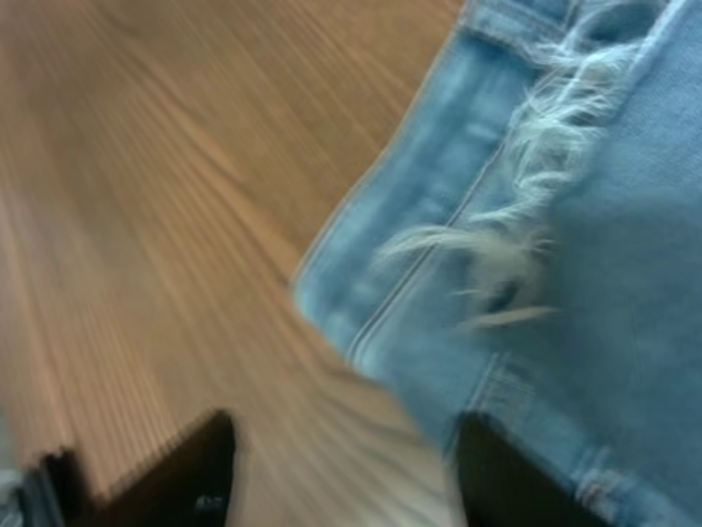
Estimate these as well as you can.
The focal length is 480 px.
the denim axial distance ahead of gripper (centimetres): 3.1
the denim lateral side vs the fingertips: right
